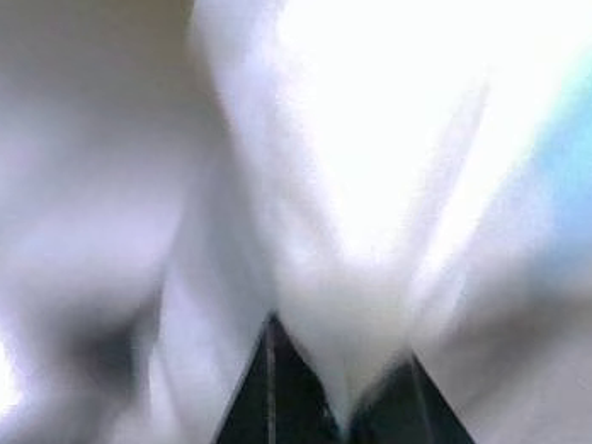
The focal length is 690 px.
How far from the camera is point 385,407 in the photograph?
0.079m

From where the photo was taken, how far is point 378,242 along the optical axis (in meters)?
0.077

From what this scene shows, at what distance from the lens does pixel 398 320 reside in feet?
0.264

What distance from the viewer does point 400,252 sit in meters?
0.078

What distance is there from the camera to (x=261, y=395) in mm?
78

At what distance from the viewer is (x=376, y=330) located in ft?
0.266

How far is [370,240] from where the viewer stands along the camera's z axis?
0.253ft
